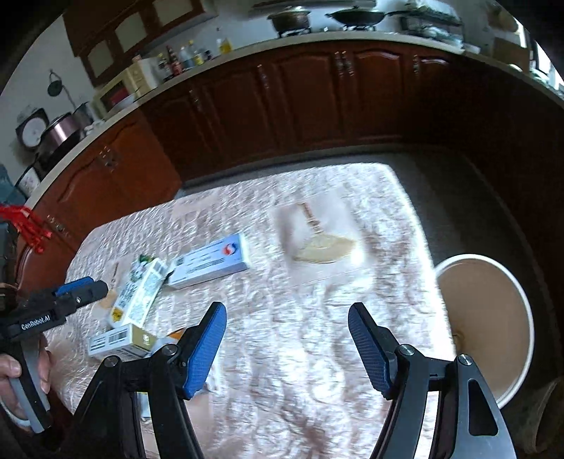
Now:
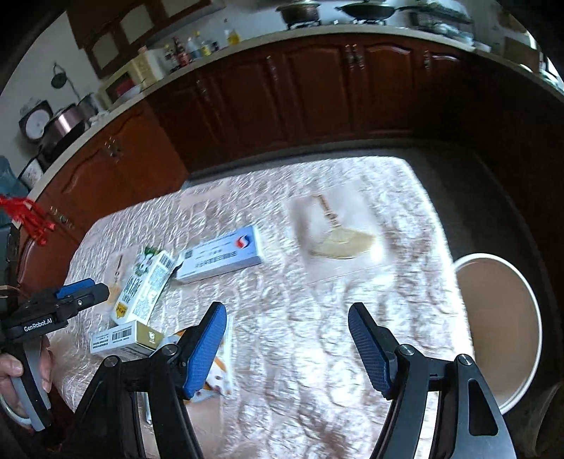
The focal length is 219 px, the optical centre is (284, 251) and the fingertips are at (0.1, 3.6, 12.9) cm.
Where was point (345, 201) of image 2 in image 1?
[329, 208]
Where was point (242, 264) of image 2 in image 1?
[229, 270]
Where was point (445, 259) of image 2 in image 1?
[424, 261]
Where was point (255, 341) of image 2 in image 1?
[241, 342]
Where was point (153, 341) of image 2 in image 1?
[148, 343]
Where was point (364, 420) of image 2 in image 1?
[344, 416]
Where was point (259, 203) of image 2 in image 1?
[246, 212]
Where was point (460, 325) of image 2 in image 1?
[440, 324]
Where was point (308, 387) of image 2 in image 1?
[290, 384]
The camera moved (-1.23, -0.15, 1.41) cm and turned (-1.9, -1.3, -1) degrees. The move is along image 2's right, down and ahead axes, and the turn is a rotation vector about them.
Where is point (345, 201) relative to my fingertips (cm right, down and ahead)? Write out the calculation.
Same point in image 1: (329, 208)
Lens distortion: too large to triangulate
Estimated depth ≈ 26.2 cm
Right of the camera ≈ 7.8 cm
Down from the camera ≈ -6.3 cm
From the fingertips = (right, down, depth) − fingertips = (7.8, -6.3, 26.2) − (0.1, 3.6, 12.9) = (7.7, -9.9, 13.3) cm
Is that point where the fingertips would close? no
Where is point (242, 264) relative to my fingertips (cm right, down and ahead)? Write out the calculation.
Same point in image 1: (229, 270)
Lens distortion: small
With the camera's turn undone = (229, 270) rotated by (1.9, 1.3, 1) degrees = (234, 262)
Shift in x = 234 − 242 = -8 px, too small to triangulate
Estimated depth ≈ 23.6 cm
Right of the camera = (x − centre x) × depth / focal length = (242 − 284) × 23.6 / 219 = -4.5 cm
Down from the camera = (y − centre y) × depth / focal length = (264 − 251) × 23.6 / 219 = 1.4 cm
From the fingertips = (right, down, depth) − fingertips = (-4.5, 1.4, 23.6) − (0.1, 3.6, 12.9) = (-4.6, -2.2, 10.7) cm
Is that point where the fingertips would close? no
